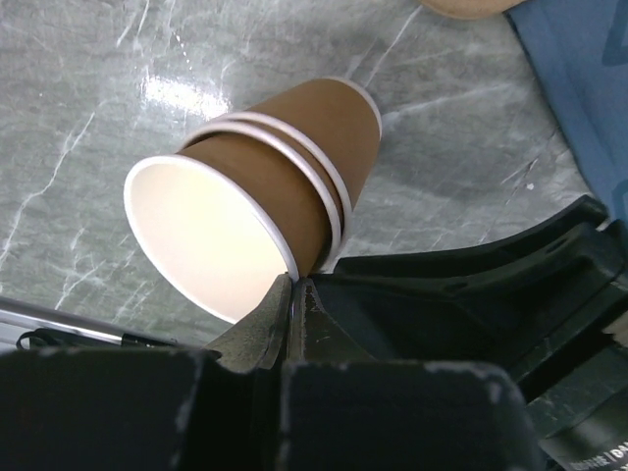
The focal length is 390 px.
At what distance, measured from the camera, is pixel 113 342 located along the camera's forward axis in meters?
0.376

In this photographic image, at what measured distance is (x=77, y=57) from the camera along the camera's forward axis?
242 millimetres

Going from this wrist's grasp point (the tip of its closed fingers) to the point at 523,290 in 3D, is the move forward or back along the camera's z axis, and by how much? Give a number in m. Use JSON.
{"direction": "back", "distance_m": 0.037}

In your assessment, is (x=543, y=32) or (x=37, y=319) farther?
(x=37, y=319)

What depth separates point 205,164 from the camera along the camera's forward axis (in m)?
0.129

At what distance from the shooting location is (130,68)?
24.5 cm

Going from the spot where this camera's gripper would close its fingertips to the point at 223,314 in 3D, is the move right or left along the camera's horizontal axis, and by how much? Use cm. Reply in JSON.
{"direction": "left", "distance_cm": 3.6}

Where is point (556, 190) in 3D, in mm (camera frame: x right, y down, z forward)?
(183, -35, 286)

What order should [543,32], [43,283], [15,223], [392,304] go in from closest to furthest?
[392,304] → [543,32] → [15,223] → [43,283]

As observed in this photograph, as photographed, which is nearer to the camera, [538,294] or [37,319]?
[538,294]

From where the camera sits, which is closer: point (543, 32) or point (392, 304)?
point (392, 304)

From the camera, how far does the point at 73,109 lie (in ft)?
0.850

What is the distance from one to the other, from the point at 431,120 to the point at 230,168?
177 millimetres

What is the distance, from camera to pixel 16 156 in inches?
10.94

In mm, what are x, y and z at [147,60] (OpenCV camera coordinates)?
(-105, -113, 242)

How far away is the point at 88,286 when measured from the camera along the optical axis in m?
0.342

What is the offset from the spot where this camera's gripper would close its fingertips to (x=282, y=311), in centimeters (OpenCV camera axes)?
(-0.2, 0.2, -4.5)

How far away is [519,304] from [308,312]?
0.212ft

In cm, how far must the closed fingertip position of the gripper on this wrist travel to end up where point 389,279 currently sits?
3.8

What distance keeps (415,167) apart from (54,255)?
0.306 m

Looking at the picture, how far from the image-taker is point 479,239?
31.0 centimetres

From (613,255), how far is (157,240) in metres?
0.166

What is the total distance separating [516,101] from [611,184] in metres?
0.103

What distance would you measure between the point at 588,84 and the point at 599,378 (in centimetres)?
21.6

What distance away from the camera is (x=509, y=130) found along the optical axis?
26.3cm

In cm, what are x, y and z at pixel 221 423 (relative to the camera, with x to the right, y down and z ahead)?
(-1.1, 2.2, 4.5)

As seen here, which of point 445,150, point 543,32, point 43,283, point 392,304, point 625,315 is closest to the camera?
point 625,315
